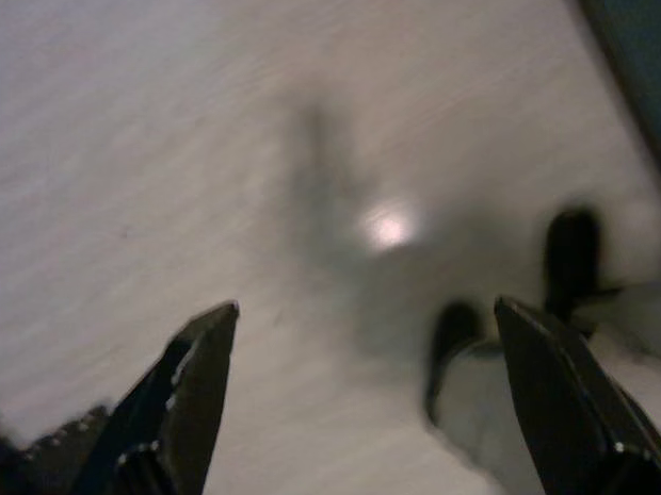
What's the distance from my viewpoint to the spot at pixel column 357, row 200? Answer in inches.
23.0 inches.
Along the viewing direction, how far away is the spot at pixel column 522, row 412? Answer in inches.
3.9 inches.
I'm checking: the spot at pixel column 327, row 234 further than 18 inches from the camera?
Yes.
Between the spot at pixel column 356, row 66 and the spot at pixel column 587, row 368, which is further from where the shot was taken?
The spot at pixel column 356, row 66.
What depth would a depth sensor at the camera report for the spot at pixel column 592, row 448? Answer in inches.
2.7 inches.
